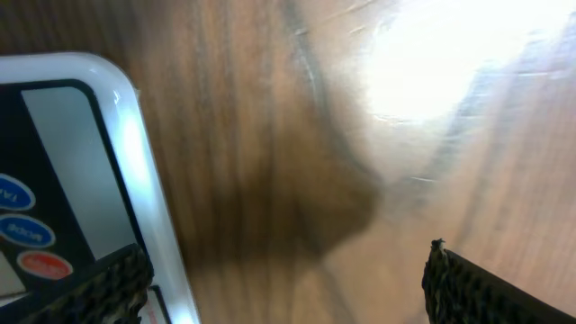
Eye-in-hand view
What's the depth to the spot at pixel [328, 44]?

~9.1 centimetres

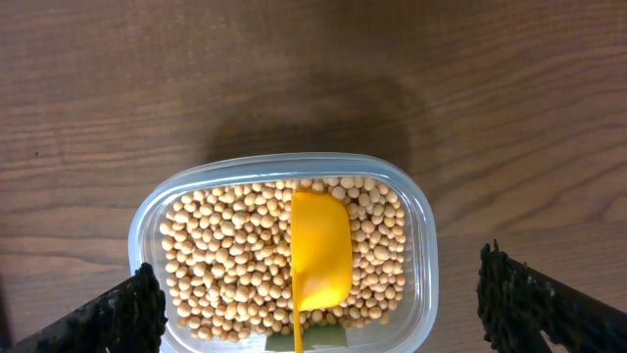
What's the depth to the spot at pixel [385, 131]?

~22.6 centimetres

